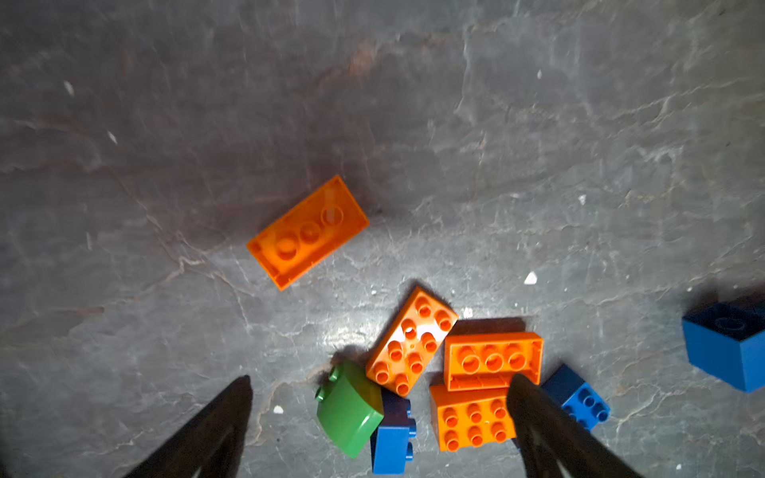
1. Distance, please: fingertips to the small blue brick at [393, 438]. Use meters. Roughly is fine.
0.09
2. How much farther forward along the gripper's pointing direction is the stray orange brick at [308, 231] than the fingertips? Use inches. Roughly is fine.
3
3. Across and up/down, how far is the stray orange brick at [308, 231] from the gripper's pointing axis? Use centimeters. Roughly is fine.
left by 4; up by 2
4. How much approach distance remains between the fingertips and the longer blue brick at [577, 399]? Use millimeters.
54
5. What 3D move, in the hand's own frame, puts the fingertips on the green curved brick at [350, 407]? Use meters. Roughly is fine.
left by 0.02; down by 0.07; forward by 0.04
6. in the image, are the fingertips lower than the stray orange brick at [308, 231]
yes
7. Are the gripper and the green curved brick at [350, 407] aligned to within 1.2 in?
no
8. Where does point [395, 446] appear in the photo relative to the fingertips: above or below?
below
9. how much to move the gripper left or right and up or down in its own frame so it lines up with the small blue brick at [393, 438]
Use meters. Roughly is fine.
right by 0.01; down by 0.08
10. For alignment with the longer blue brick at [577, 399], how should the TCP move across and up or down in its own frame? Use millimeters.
right by 135; down by 86
